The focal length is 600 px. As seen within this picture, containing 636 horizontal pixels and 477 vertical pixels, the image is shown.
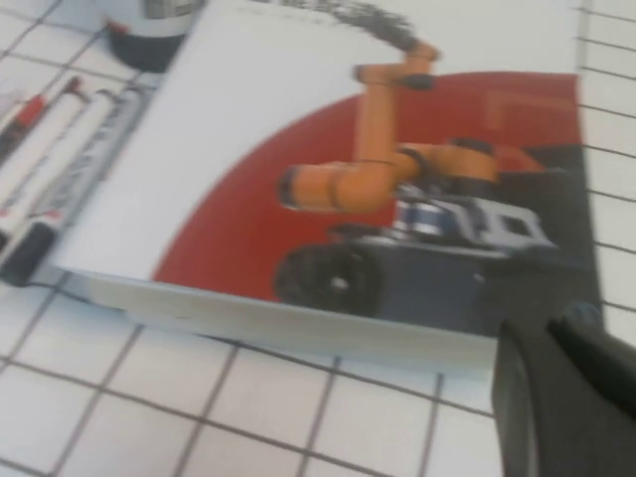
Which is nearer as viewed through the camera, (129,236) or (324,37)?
(129,236)

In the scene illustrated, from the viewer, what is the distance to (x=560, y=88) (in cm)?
31.7

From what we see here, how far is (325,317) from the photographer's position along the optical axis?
229 millimetres

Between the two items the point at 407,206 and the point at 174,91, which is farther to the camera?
the point at 174,91

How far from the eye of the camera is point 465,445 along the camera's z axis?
25.7 centimetres

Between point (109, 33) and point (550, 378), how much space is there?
38.7cm

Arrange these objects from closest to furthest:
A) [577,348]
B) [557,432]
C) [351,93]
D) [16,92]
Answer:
[557,432]
[577,348]
[351,93]
[16,92]

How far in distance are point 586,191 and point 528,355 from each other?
0.667 ft

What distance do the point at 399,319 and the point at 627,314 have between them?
147 millimetres

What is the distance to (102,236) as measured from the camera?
24.5 centimetres

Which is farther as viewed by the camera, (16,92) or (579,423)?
(16,92)

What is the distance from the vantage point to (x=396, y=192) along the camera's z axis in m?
0.267

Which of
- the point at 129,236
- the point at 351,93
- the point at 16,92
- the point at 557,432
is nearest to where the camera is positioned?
the point at 557,432

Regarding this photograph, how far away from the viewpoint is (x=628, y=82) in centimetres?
42.2

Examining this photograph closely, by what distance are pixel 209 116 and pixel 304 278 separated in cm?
10.5

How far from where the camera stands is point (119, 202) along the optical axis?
0.257 metres

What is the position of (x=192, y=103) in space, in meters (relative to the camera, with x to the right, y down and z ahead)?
(-0.058, -0.070, 0.297)

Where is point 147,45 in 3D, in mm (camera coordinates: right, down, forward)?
(-106, -131, 396)

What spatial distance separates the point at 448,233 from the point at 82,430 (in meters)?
0.176

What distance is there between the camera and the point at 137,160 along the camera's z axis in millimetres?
272

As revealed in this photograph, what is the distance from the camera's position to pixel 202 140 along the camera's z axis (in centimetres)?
28.2

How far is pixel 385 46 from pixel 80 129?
0.598 feet

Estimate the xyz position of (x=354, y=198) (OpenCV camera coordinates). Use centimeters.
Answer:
(1.9, -2.1, 26.4)
